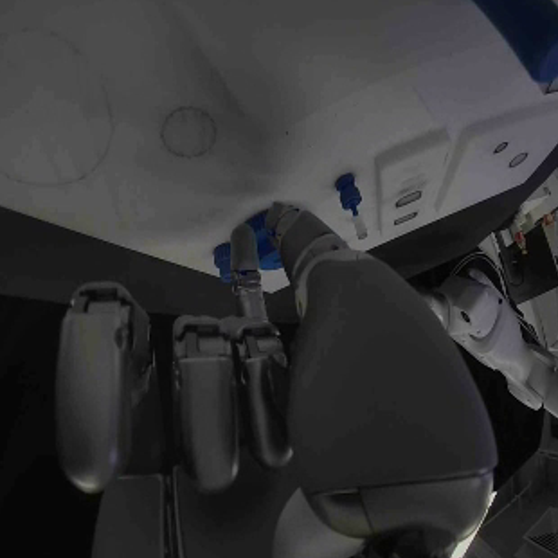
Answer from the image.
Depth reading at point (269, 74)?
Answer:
0.068 meters
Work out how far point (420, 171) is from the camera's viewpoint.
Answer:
0.149 meters
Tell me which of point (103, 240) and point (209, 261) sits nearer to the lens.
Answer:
Point (103, 240)
